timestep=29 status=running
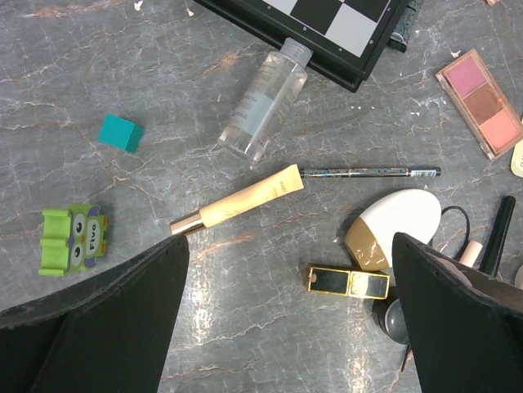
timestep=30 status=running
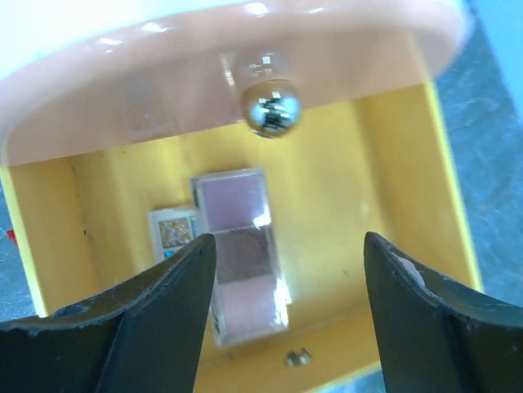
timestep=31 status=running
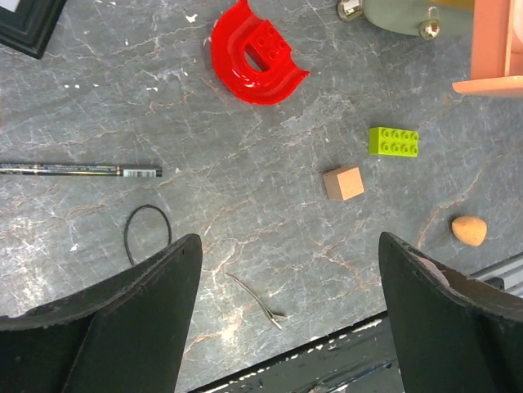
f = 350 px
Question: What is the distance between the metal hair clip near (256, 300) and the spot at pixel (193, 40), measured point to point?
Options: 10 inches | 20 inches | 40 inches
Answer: 10 inches

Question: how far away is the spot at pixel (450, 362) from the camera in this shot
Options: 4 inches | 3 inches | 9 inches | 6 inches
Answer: 3 inches

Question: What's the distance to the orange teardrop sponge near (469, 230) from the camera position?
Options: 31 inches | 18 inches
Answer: 18 inches

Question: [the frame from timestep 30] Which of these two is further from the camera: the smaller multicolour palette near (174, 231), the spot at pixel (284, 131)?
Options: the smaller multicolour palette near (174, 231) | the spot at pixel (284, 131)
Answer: the smaller multicolour palette near (174, 231)

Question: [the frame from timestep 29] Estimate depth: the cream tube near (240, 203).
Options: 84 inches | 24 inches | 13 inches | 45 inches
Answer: 13 inches

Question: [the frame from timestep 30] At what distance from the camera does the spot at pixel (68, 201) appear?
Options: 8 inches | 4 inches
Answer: 8 inches

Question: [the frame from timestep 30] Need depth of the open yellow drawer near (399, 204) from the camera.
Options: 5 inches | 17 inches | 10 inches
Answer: 10 inches

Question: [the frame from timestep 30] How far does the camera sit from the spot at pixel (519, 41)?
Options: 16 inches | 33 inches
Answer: 16 inches

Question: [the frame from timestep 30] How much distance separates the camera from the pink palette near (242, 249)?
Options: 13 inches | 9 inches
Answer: 9 inches

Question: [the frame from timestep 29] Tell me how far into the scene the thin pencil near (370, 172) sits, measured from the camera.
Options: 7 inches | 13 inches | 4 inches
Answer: 13 inches

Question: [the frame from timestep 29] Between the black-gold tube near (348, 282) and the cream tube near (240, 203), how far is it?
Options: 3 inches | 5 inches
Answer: 5 inches

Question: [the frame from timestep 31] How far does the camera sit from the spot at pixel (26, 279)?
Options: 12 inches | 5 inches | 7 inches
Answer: 12 inches

